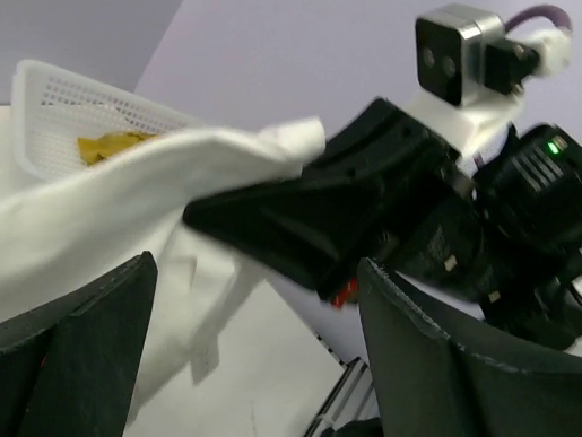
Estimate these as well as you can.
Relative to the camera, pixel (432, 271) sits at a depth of 0.252 m.
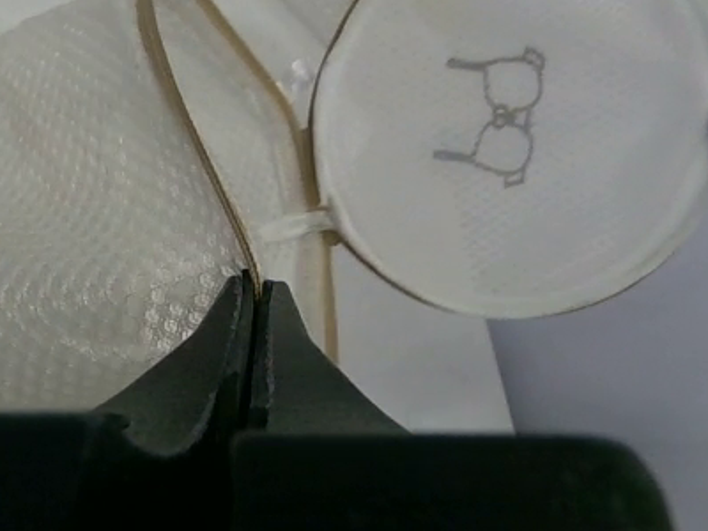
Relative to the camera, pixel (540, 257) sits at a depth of 0.277 m.
